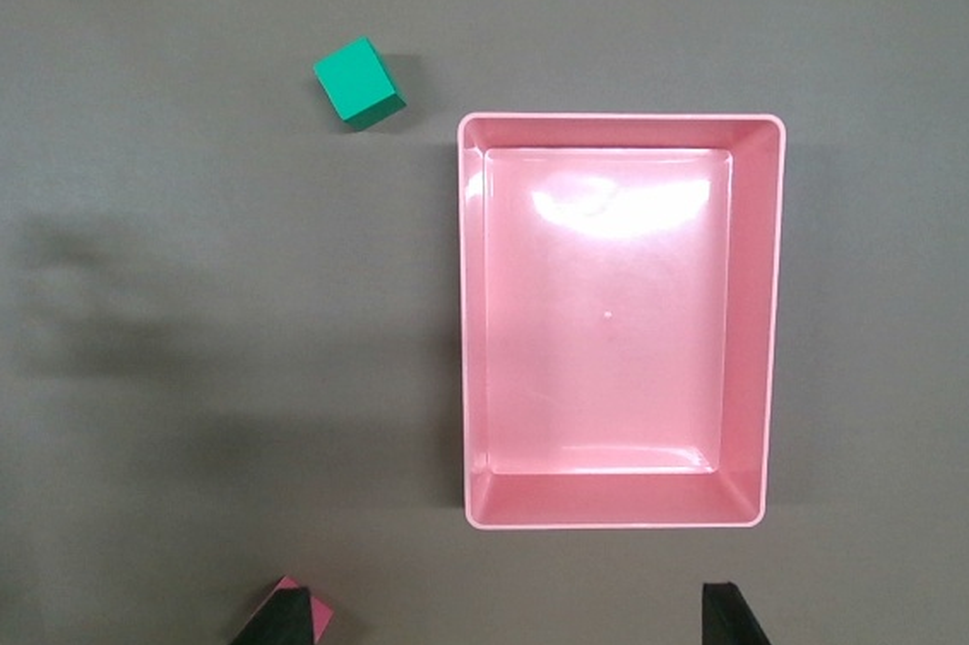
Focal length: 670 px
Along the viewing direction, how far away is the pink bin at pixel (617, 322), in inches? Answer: Maybe 24 inches.
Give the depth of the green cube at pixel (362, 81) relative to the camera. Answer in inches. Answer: It's 20 inches away.
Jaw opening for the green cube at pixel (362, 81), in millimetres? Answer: Somewhere near 52 millimetres.
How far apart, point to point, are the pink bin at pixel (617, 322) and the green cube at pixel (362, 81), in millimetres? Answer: They're about 293 millimetres apart.
